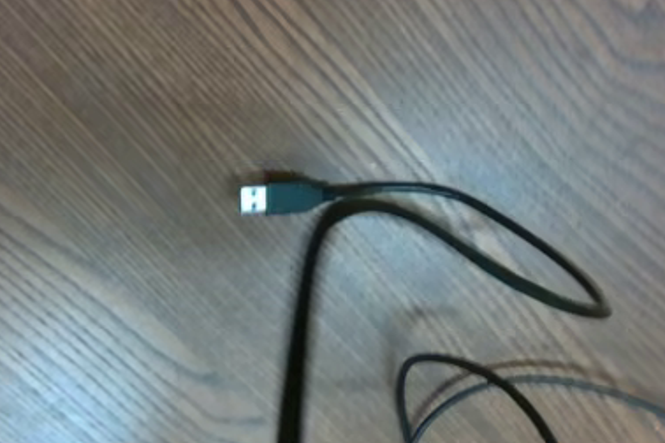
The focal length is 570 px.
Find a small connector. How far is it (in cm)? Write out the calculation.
Pixel: (284, 196)
Opposite edges: (240, 196), (326, 196)
Size in pixels = 326 - 240 = 86 px
Actual size ≈ 4.4 cm
Distance = focal length × actual size / size in pixels = 570 × 4.4 / 86 = 29.2 cm
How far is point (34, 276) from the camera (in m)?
0.302
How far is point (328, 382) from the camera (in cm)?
32.4
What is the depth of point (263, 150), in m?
0.285
